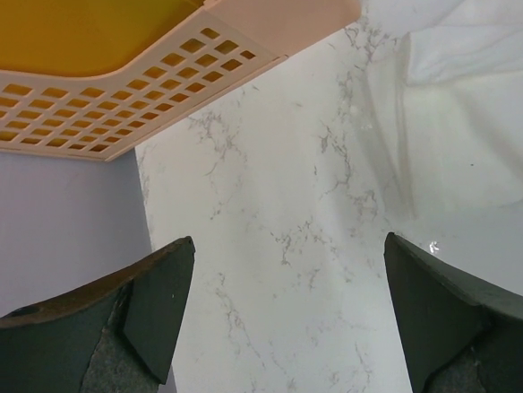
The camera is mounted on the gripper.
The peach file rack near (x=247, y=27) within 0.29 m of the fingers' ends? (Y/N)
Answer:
Y
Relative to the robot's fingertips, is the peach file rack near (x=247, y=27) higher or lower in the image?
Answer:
higher
